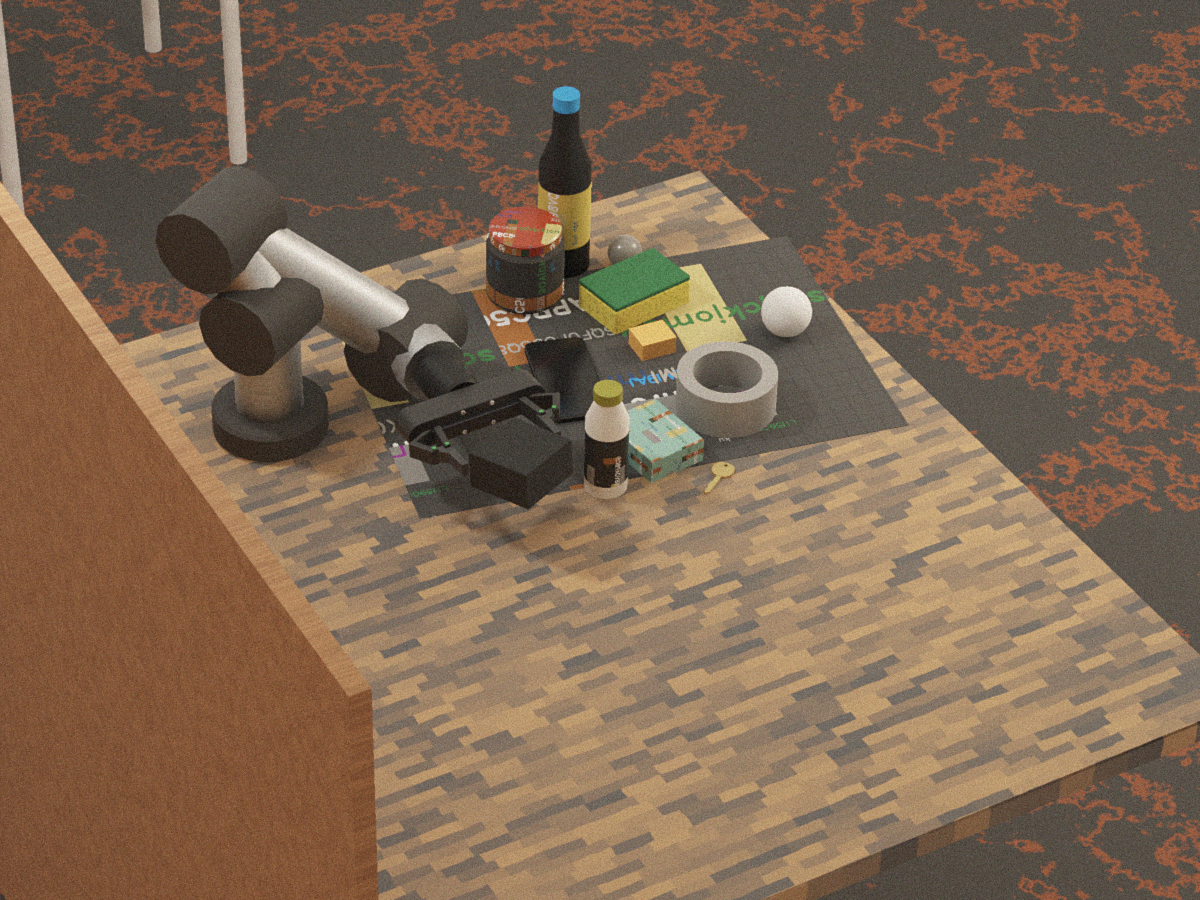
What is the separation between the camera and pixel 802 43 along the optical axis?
218.33 inches

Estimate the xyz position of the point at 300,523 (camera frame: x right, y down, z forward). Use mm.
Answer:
(-312, 77, 3345)

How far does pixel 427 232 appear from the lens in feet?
16.661

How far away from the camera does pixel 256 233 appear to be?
3308 mm

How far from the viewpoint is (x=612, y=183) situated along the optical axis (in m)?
5.197

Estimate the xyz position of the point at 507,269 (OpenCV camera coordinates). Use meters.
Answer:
(-0.104, -0.202, 3.598)

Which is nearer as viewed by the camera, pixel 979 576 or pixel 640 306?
pixel 979 576

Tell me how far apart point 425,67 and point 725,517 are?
2.255m

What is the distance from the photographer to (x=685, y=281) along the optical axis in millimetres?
3637

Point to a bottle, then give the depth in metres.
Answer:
[568,180], 3.611 metres

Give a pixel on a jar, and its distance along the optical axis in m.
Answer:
(525,260), 3.588 m

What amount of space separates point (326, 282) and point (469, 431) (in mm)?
218

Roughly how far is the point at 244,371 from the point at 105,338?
1.696ft

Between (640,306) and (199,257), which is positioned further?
(640,306)

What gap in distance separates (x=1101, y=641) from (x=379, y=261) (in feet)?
6.683

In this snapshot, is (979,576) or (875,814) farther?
(979,576)

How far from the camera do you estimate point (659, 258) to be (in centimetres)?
366.4

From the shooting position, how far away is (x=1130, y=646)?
3.222 metres

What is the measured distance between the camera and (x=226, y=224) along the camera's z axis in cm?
327.8
